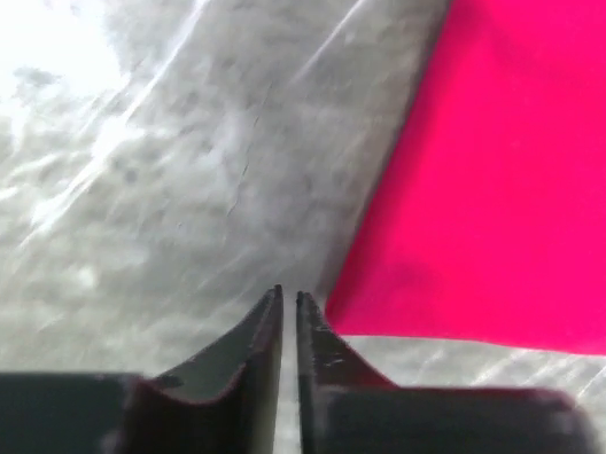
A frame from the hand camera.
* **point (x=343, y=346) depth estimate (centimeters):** 9
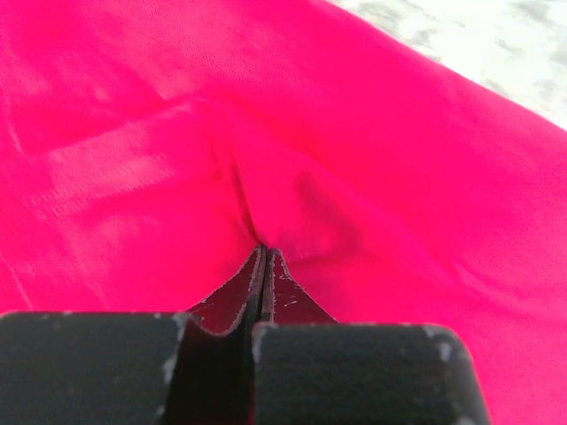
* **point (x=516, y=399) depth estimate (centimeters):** 25
